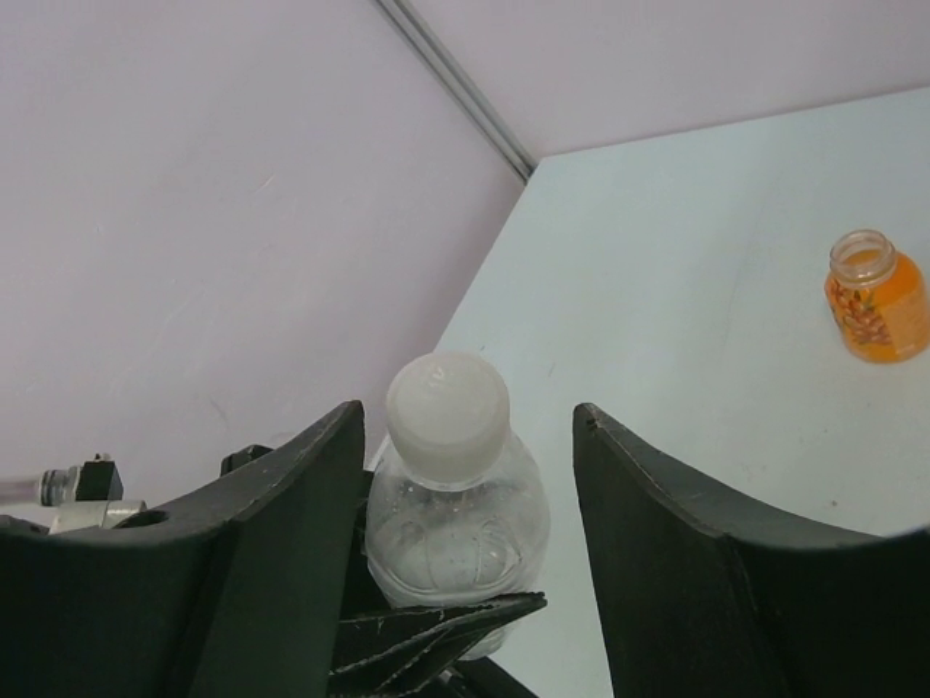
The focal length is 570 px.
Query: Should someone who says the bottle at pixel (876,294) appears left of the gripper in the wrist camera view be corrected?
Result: Yes.
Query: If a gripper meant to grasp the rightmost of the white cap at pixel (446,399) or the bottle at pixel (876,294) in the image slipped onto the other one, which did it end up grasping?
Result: The white cap.
